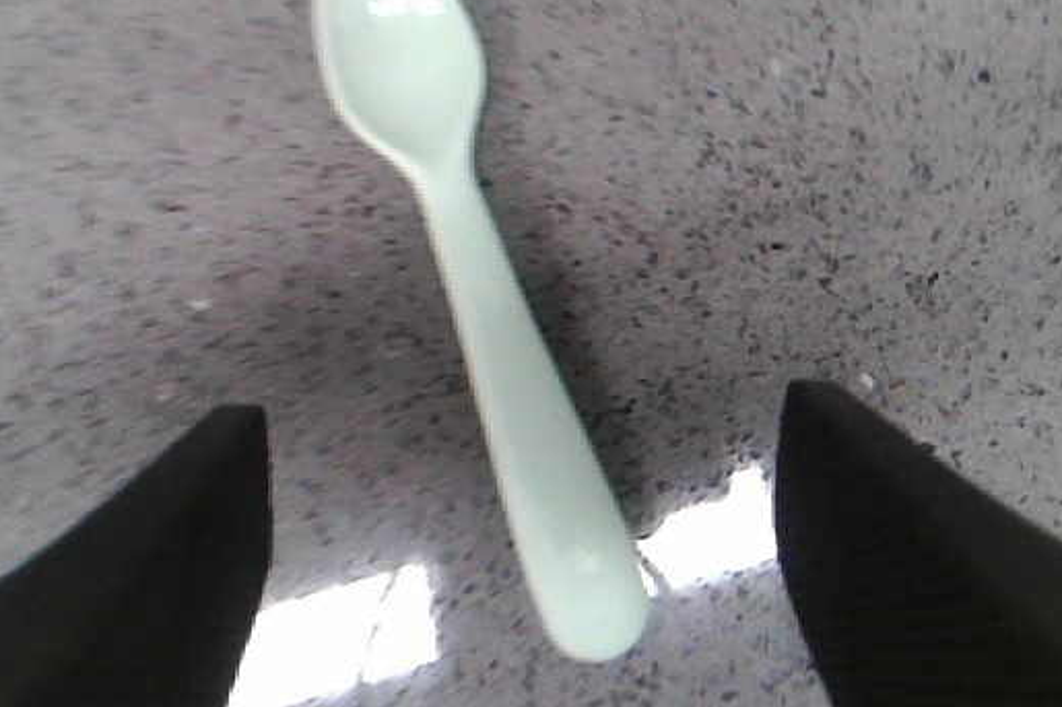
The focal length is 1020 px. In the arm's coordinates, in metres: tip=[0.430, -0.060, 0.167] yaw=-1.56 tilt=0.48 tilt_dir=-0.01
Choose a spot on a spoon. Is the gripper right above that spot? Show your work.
Spoon: at (471, 281)
Spot straight below the gripper: (503, 391)
Offset right in the image ≈ -0.008 m
Offset up in the image ≈ 0.023 m
Image right, in the arm's axes = (cos(yaw), sin(yaw)) = (cos(-1.56), sin(-1.56)) = (0.011, -1.000)
Image up, in the arm's axes = (-sin(yaw), cos(yaw)) = (1.000, 0.011)
Move = offset right × image right + offset up × image up = -0.008 × (0.011, -1.000) + 0.023 × (1.000, 0.011) = (0.023, 0.008) m
Target = tip + move = (0.430, -0.060) + (0.023, 0.008) = (0.453, -0.052) m
Distance to move = √(0.023² + 0.008²) = 0.024 m
Lined up (within 0.02 m)? 0.024 ≥ 0.02, so no
